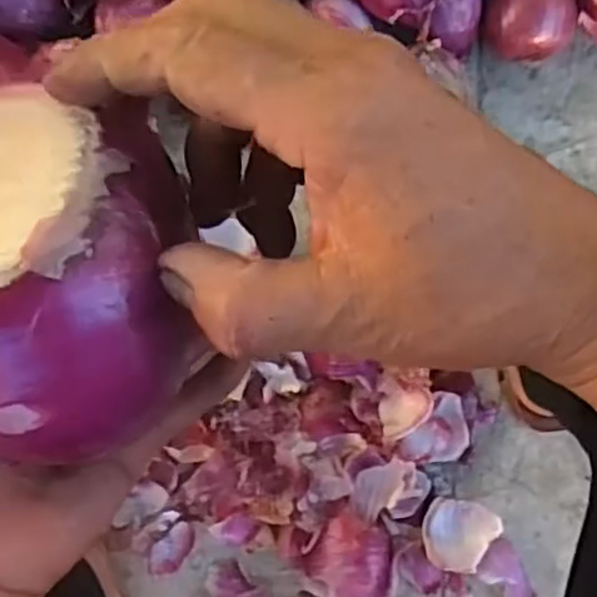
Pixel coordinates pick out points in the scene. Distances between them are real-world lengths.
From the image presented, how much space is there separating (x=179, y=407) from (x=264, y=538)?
455mm

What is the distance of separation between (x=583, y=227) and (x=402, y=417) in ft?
1.74

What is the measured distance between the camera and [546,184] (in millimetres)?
189

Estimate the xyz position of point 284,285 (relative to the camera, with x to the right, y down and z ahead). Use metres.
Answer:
(-0.003, -0.003, 0.181)

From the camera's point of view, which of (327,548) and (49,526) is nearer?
(49,526)

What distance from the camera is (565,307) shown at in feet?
0.60

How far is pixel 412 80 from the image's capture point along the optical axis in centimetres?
18.0

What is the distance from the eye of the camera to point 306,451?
71.4cm

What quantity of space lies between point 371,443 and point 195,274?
1.756 ft

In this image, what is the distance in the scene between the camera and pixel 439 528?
708 millimetres

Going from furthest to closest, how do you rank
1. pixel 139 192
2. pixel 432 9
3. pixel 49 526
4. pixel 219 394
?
1. pixel 432 9
2. pixel 219 394
3. pixel 49 526
4. pixel 139 192

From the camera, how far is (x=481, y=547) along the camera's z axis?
703mm

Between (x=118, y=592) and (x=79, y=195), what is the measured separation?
585mm

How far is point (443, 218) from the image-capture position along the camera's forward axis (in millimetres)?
175

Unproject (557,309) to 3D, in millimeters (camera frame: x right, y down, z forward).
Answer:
(62, 3, 183)

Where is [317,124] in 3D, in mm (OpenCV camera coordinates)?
(4, -38, 174)

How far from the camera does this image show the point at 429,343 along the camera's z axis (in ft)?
0.61

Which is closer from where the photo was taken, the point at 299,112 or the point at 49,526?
the point at 299,112

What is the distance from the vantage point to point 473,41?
71.6 centimetres

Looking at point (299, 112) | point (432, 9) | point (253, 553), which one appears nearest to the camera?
point (299, 112)

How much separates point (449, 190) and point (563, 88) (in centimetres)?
61.7

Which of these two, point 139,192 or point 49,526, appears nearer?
point 139,192

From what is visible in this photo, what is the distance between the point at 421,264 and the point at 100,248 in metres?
0.08
